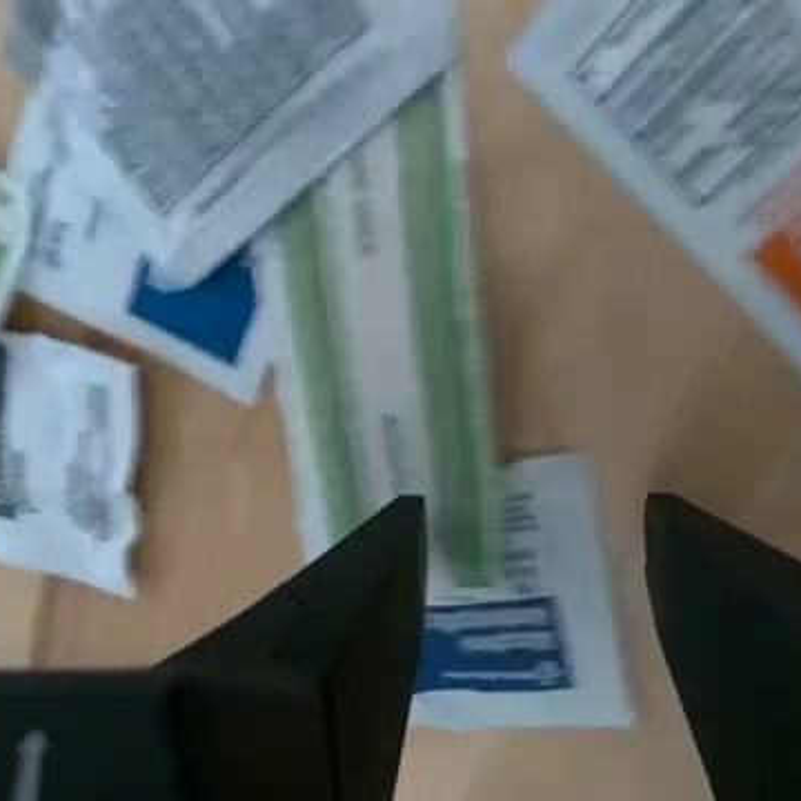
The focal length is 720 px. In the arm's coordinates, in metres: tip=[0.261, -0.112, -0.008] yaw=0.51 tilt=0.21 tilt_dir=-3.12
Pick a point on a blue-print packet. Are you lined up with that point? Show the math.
Blue-print packet: pixel (515, 628)
Where the gripper would land: (543, 527)
Error right in the image ≈ -0.005 m
Error up in the image ≈ -0.019 m
Image right, in the arm's axes = (cos(yaw), sin(yaw)) = (cos(0.51), sin(0.51)) = (0.873, 0.488)
Image up, in the arm's axes = (-sin(yaw), cos(yaw)) = (-0.488, 0.873)
Move = error right × image right + error up × image up = -0.005 × (0.873, 0.488) + (-0.019) × (-0.488, 0.873) = (0.005, -0.019) m
Goal = tip + move = (0.261, -0.112) + (0.005, -0.019) = (0.266, -0.131) m
Distance to move = √(0.005² + (-0.019)²) = 0.01965 m
Lined up (within 0.02 m)? 0.01965 < 0.02, so yes
